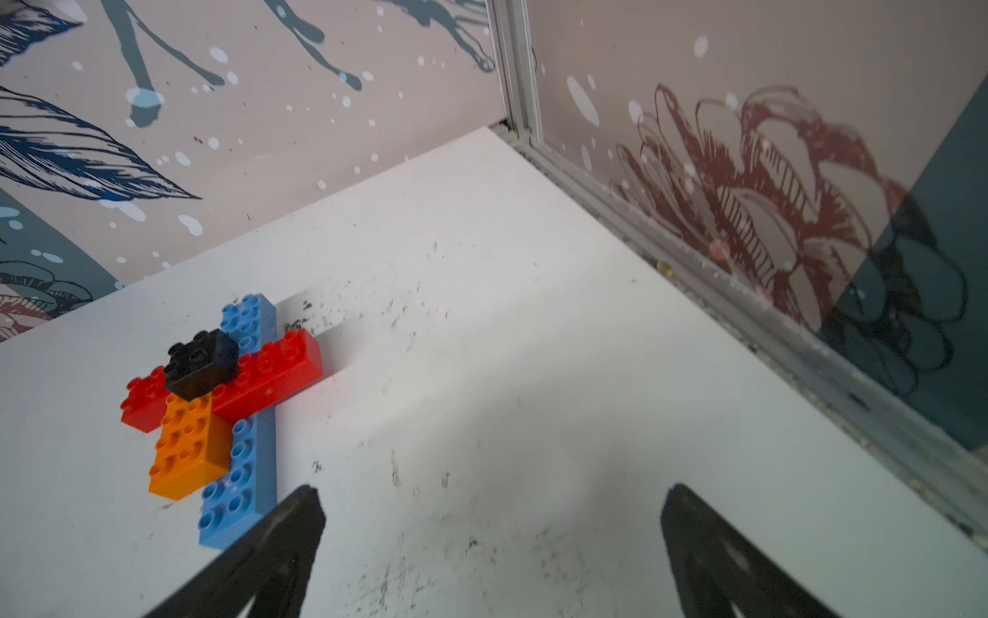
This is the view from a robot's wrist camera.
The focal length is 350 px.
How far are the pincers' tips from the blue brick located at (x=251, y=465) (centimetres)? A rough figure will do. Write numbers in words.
nineteen centimetres

